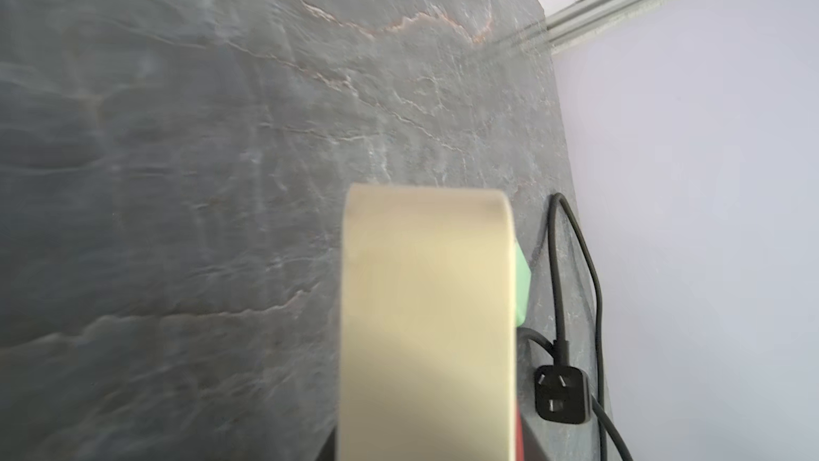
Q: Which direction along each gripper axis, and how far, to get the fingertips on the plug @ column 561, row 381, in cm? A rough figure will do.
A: Move the gripper 9 centimeters right, 11 centimeters down and 11 centimeters forward.
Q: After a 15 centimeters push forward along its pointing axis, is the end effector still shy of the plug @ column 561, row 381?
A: No
